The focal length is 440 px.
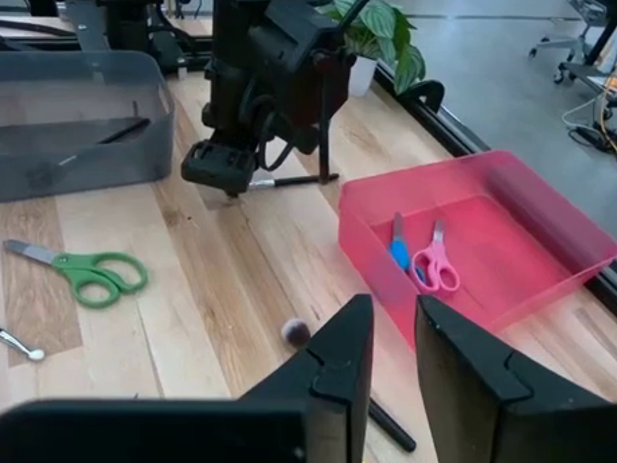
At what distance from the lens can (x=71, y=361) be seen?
34.4 centimetres

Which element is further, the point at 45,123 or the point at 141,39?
the point at 141,39

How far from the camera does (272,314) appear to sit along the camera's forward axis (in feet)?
1.301

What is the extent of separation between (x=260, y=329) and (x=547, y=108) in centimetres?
319.2

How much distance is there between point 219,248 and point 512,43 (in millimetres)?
4089

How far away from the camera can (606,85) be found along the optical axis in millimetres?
2855

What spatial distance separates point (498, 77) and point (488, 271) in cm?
315.6

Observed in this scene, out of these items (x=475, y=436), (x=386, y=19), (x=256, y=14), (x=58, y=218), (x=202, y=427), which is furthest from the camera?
(x=386, y=19)

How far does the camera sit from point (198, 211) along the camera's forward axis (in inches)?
18.54

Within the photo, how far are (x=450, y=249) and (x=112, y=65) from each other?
17.26 inches

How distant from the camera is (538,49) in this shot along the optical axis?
11.512 feet

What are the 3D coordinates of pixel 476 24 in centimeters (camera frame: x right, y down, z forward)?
(153.5, -188.2, 385.3)

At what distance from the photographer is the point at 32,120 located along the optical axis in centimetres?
52.9

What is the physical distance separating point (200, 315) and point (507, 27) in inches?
177.52

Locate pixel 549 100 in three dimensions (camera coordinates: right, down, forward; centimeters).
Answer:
(173.8, -94.8, 299.2)

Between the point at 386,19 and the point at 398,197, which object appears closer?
the point at 398,197

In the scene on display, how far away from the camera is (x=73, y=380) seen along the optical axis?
0.333 metres

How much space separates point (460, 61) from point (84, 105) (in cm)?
322.1

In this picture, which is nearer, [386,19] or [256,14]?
[256,14]

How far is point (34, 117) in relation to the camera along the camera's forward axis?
1.738 feet

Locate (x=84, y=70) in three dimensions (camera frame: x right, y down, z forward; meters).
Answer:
(-0.249, -0.180, 0.518)

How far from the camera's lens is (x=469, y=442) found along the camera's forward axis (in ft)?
0.220

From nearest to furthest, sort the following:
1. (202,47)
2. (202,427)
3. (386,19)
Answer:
(202,427)
(386,19)
(202,47)
